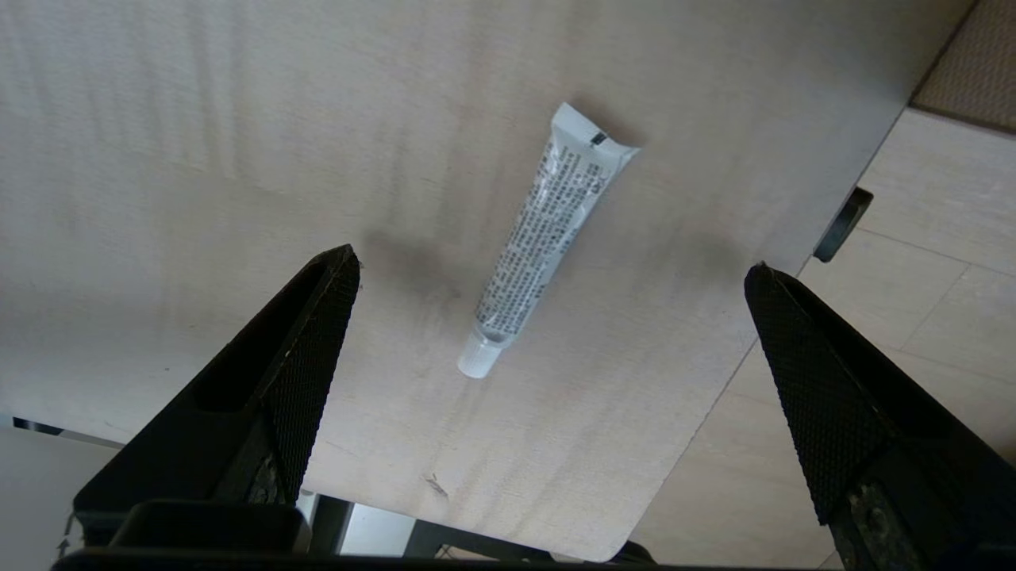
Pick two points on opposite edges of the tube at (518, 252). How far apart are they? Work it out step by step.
Physical size: about 5.7 cm
Endpoints: (474, 320), (599, 128)
Apparent size = sqrt((599 - 474)^2 + (320 - 128)^2) = 229 px
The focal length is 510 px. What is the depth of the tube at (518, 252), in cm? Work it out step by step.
Distance = focal length * physical size / apparent size = 510 * 5.7 / 229 = 12.7 cm
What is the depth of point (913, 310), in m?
0.861
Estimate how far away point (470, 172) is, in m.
0.117
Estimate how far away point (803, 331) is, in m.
0.098
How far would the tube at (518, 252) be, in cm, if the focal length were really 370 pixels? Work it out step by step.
Distance = focal length * physical size / apparent size = 370 * 5.7 / 229 = 9.2 cm
